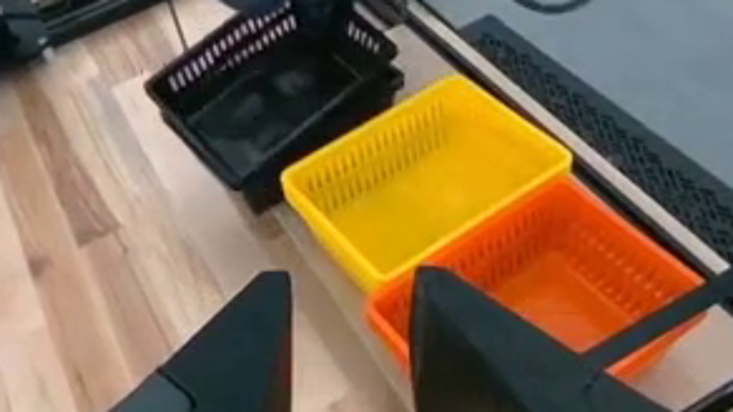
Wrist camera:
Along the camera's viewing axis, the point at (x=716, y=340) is 21.0 inches out.
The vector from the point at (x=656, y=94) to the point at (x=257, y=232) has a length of 61.0 inches.
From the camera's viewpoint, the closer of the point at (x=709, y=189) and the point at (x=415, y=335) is the point at (x=415, y=335).
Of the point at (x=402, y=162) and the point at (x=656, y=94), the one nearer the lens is the point at (x=402, y=162).
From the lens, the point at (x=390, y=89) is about 25.4 inches away.
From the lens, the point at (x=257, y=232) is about 26.0 inches away.
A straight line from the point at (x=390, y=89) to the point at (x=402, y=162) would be 2.9 inches long.
